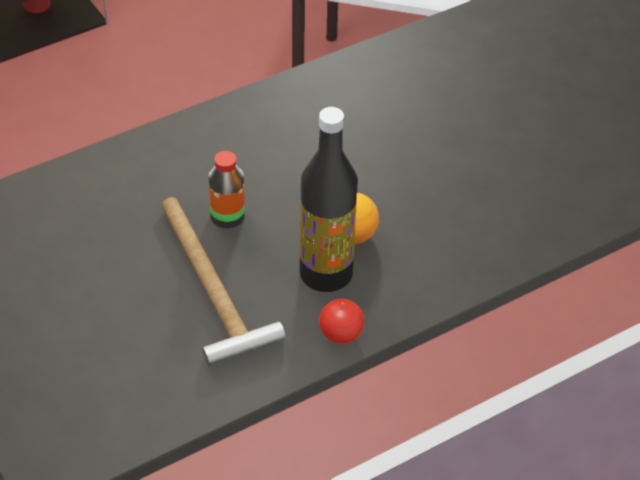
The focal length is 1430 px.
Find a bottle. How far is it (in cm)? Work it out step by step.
Pixel: (226, 191)
Endpoints: (209, 190), (243, 188)
Span in pixels = sqrt((243 - 209)^2 + (190 - 188)^2) = 34 px
Actual span ≈ 4.8 cm
Distance = focal length * actual span / span in pixels = 1430 * 4.8 / 34 = 201.9 cm
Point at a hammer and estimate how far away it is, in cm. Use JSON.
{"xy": [218, 297], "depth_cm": 197.1}
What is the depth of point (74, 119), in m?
3.408
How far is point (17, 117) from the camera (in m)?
3.409
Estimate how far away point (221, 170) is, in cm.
202.1
